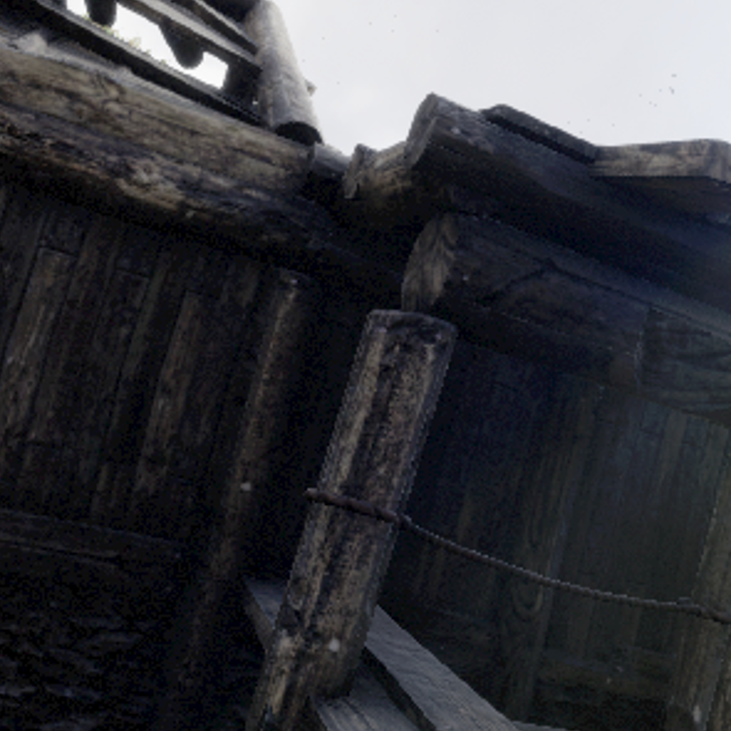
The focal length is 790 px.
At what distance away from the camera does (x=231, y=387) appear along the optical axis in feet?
18.4

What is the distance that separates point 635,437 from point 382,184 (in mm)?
3464

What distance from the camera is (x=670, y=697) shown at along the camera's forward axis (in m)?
4.19

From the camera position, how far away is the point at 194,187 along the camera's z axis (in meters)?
5.51

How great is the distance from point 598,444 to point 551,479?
598 millimetres

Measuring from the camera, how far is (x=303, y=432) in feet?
18.8

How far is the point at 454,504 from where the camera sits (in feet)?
19.8

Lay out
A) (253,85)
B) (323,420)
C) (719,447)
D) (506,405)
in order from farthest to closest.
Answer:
(253,85) → (719,447) → (506,405) → (323,420)

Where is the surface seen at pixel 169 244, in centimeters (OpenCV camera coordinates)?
(-133, -77, 557)

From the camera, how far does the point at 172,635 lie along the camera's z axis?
5262mm

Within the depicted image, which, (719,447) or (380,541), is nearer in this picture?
(380,541)

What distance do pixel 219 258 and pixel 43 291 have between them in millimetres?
1176

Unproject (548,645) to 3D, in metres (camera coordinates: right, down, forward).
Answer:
(1.50, 2.30, 6.23)

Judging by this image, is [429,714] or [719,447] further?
[719,447]

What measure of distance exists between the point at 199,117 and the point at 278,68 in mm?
1889

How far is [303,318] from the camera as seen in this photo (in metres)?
5.69

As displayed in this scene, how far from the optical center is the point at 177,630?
17.3ft

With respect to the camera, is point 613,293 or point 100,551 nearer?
point 613,293

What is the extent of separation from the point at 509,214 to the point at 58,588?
147 inches

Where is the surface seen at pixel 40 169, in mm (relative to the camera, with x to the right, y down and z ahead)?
(-2044, -1175, 5249)

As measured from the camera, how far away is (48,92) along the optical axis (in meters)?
5.42

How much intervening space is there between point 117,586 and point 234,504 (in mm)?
966

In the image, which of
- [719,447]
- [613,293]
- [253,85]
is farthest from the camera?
[253,85]
